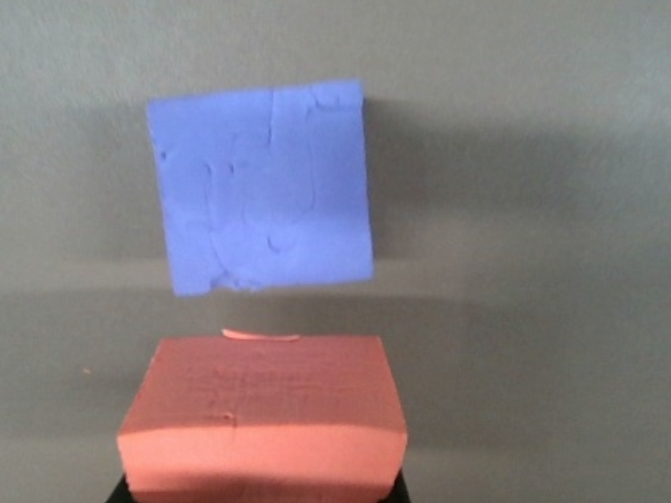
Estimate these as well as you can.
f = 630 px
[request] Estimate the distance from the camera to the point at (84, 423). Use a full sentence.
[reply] Along the camera's viewing axis, the point at (84, 423) is 256 mm out.
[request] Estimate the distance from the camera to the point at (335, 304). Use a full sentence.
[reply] Along the camera's viewing axis, the point at (335, 304) is 254 mm out.
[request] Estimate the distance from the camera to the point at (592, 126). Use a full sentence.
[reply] Along the camera's viewing axis, the point at (592, 126) is 247 mm out.
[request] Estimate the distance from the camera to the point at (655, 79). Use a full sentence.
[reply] Along the camera's viewing axis, the point at (655, 79) is 245 mm out.
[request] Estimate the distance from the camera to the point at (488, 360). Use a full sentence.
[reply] Along the camera's viewing axis, the point at (488, 360) is 264 mm out.
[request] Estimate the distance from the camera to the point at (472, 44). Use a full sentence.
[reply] Along the camera's viewing axis, the point at (472, 44) is 237 mm out.
